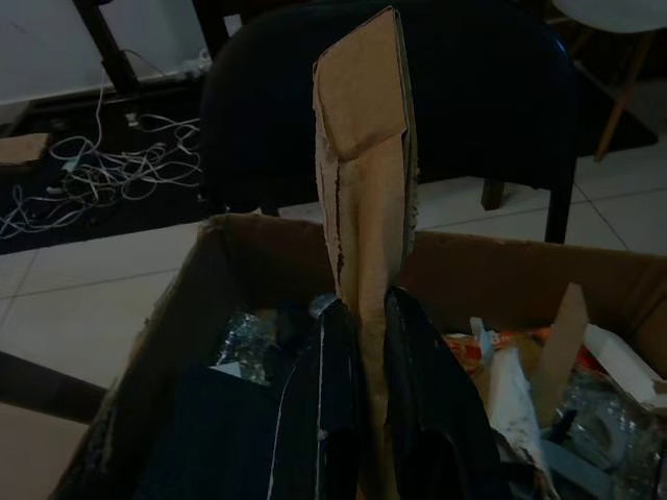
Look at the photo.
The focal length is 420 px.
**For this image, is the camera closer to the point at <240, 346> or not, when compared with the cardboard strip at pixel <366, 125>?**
no

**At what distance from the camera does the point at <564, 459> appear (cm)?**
34.1

